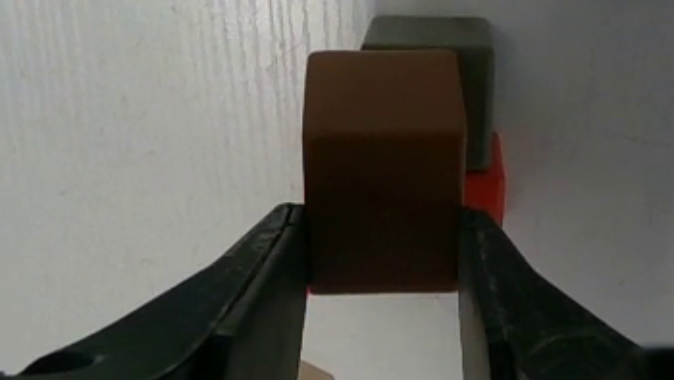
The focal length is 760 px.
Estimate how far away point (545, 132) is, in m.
0.199
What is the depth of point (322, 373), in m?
0.232
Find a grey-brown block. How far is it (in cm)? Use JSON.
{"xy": [461, 35], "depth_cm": 17.0}
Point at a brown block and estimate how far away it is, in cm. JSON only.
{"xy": [384, 112], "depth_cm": 14.1}
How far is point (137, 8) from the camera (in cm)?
19.1
